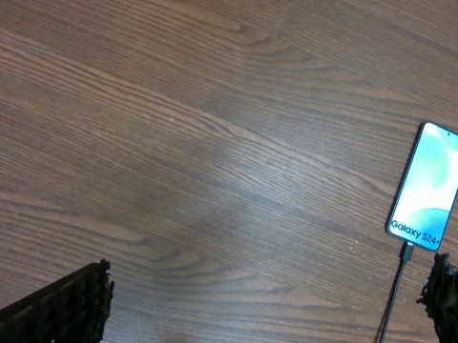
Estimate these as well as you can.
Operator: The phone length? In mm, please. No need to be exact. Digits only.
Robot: 155
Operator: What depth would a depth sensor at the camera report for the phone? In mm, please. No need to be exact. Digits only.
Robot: 394
